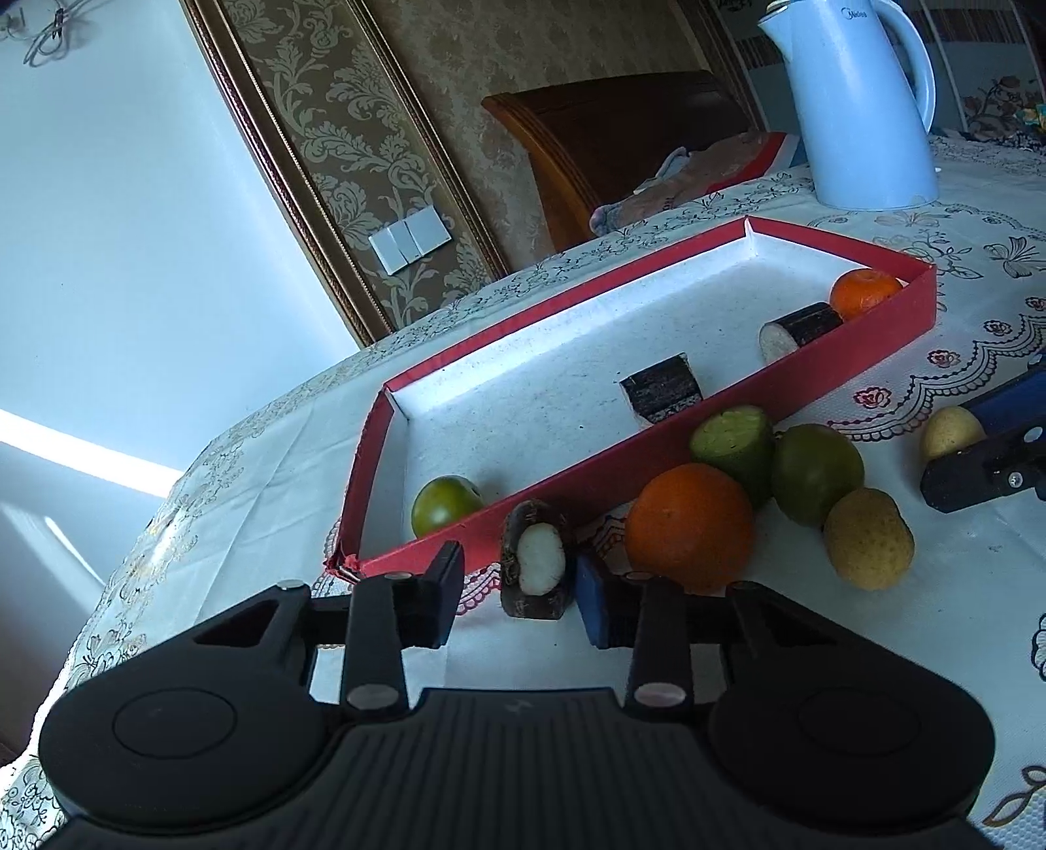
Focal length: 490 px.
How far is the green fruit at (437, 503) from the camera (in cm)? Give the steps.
True size ≈ 3.2 cm
Endpoints: (410, 517), (474, 485)
Apparent size = √((474 − 410)² + (517 − 485)²) = 72 px
Depth = focal length × true size / apparent size = 490 × 3.2 / 72 = 21.8 cm
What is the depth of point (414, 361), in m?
0.491
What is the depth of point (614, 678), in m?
0.137
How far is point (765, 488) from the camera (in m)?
0.157
